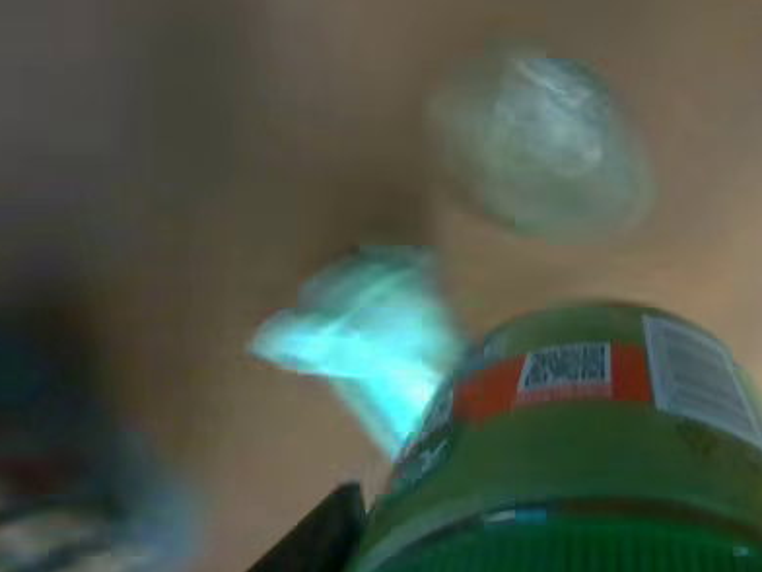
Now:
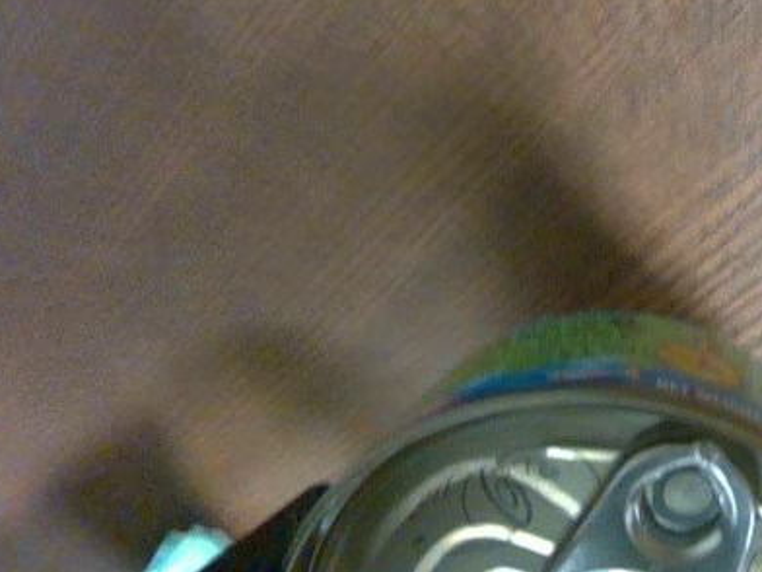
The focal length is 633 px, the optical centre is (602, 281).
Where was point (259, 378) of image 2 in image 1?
[449, 199]
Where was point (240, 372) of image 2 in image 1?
[441, 197]
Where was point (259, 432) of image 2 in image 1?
[446, 226]
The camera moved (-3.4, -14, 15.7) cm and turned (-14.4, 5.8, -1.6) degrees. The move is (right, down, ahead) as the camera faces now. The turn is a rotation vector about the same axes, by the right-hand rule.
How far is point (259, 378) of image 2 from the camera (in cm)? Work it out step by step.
Same point in image 1: (449, 199)
Lens distortion: small
With the camera's turn undone = (449, 199) rotated by (14.4, -5.8, 1.6) degrees = (370, 17)
Disparity in y = 17 - 378 = -361 px
Pixels from centre = 17 - 281 = -264 px
Depth = (focal length * move down - pixels from centre * move ahead) / disparity = (633 * (-14) - (-264) * 15.7) / (-361) = (-8862 - (-4144.8)) / (-361) = -4717.2 / (-361) = 13.1 cm
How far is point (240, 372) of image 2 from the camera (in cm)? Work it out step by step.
Same point in image 1: (441, 197)
Lens distortion: small
With the camera's turn undone = (441, 197) rotated by (14.4, -5.8, 1.6) degrees = (361, 14)
Disparity in y = 14 - 372 = -358 px
Pixels from centre = 14 - 281 = -267 px
Depth = (focal length * move down - pixels from centre * move ahead) / disparity = (633 * (-14) - (-267) * 15.7) / (-358) = (-8862 - (-4191.9)) / (-358) = -4670.1 / (-358) = 13.0 cm
